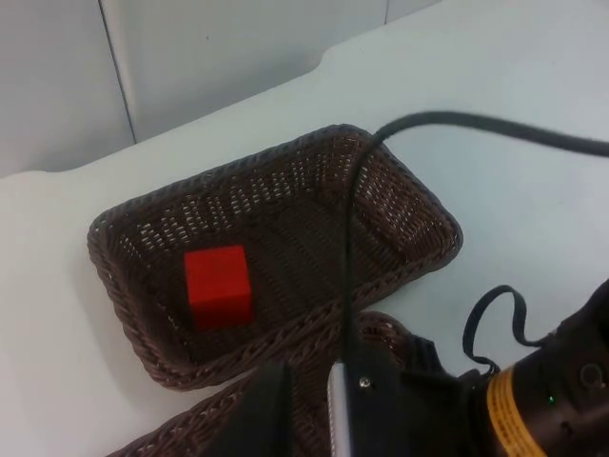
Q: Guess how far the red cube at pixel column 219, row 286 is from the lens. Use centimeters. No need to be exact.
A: The red cube at pixel column 219, row 286 lies at roughly 47 cm from the camera.
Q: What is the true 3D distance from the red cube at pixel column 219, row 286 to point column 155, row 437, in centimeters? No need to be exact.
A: The direct distance between the red cube at pixel column 219, row 286 and point column 155, row 437 works out to 12 cm.
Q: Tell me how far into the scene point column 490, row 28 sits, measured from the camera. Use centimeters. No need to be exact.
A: From the lens, point column 490, row 28 is about 85 cm away.
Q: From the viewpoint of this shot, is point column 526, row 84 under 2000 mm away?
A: yep
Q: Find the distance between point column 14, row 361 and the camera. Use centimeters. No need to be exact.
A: Seen from the camera, point column 14, row 361 lies at a depth of 49 cm.
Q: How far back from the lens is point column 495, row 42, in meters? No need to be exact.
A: The distance from the camera to point column 495, row 42 is 0.83 m.
